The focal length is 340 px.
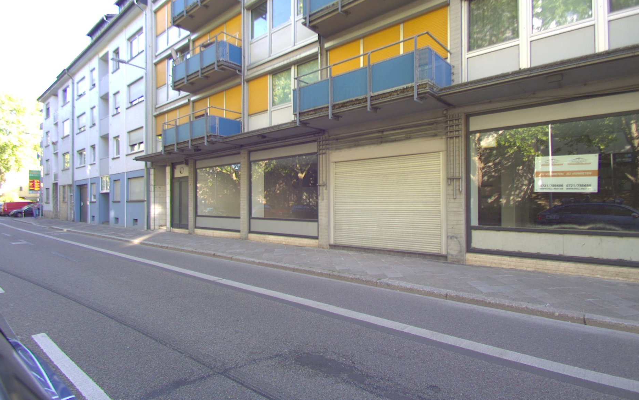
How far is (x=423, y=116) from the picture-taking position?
27.9 feet

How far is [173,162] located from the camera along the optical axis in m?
16.8

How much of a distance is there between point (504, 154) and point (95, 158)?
89.7 feet

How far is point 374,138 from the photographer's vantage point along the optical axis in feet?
31.0

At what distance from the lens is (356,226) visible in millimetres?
9897

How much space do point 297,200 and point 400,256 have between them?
12.5m

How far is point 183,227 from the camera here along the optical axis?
16266mm

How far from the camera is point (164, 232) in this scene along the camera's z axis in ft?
56.7

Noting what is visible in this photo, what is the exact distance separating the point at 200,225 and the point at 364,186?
28.8 feet

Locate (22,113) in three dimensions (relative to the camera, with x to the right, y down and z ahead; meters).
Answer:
(-66.88, -18.83, 75.50)

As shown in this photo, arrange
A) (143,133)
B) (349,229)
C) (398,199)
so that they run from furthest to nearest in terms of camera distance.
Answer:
(143,133) > (349,229) > (398,199)

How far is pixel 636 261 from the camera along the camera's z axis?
6.12 meters

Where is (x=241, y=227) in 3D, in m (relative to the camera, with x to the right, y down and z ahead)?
(-3.02, 1.04, 13.19)

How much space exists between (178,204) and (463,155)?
13.5 meters

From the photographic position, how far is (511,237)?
7.38 m

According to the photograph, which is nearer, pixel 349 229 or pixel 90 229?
pixel 349 229

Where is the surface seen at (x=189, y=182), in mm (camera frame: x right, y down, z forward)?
(-6057, -804, 15798)

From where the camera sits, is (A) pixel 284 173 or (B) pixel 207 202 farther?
(A) pixel 284 173

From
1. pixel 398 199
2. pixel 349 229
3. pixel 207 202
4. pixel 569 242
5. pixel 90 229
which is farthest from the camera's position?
pixel 90 229

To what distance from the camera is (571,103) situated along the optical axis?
6.66 meters

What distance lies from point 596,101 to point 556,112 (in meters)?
0.63

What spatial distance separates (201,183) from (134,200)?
709cm

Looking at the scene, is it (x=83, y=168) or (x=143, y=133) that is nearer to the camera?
(x=143, y=133)
